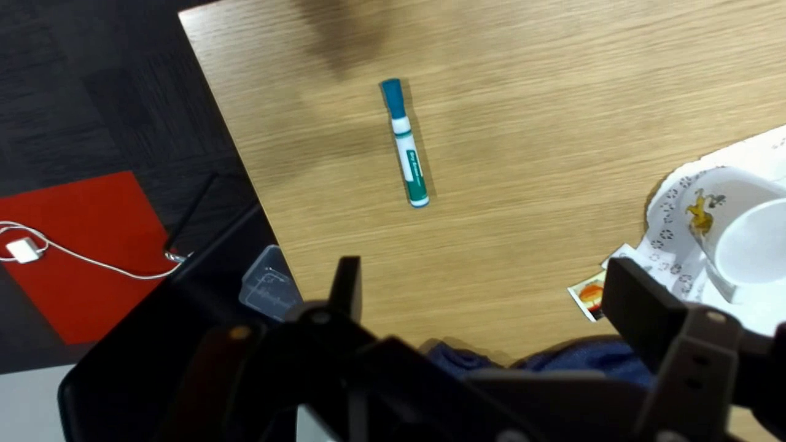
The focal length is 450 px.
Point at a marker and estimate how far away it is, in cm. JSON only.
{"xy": [406, 145], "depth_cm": 44.9}
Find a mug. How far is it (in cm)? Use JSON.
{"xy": [732, 221], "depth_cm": 40.0}
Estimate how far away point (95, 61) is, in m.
1.176
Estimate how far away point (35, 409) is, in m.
1.464
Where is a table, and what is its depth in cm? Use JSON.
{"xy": [521, 177], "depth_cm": 47.9}
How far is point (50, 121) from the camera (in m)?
1.270
